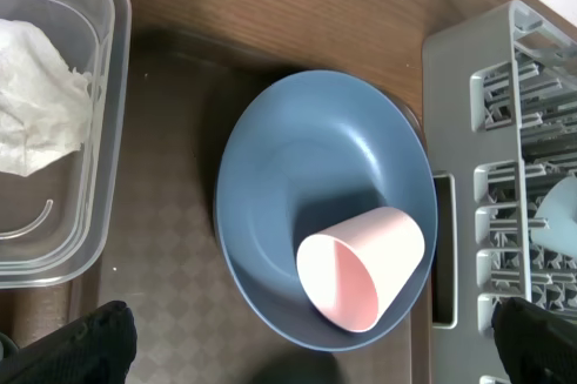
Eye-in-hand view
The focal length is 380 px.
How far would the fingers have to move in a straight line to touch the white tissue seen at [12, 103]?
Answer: 160mm
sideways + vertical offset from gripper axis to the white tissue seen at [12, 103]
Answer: 128mm to the left, 32mm up
